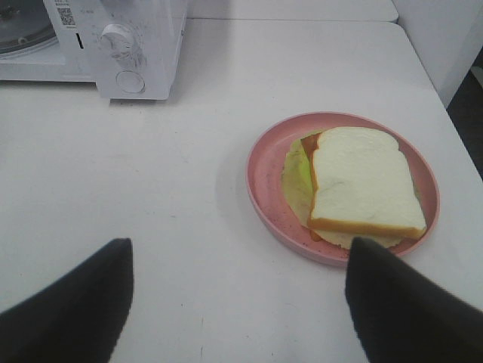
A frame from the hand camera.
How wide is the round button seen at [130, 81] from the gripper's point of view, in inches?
Best guess: 1.4 inches.

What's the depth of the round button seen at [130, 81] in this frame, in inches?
Maybe 19.6 inches.

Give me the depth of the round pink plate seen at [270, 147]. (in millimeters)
The round pink plate seen at [270, 147] sits about 467 millimeters away.

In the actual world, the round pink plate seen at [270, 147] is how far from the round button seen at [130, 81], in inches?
My estimate is 8.1 inches.

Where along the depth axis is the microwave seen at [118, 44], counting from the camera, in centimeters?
Close to 43.7 centimeters.

